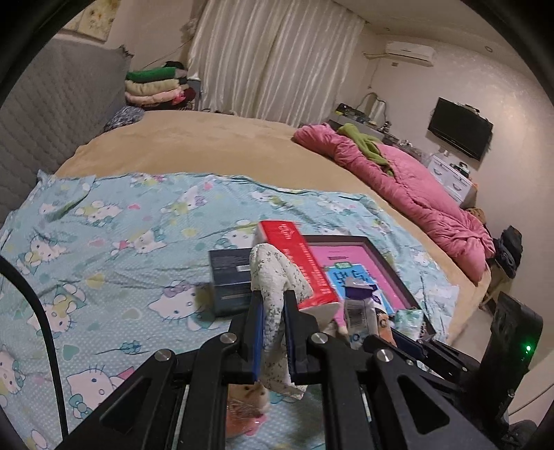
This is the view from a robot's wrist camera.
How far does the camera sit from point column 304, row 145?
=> That's 116.5 cm.
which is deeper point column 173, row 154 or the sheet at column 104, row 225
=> It's point column 173, row 154.
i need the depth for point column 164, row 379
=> Estimated at 5.0 cm.
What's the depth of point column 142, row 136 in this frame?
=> 73.9 cm.
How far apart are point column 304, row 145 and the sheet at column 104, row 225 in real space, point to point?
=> Roughly 112.2 cm.
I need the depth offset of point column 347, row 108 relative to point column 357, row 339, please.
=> It's 259.1 cm deeper.
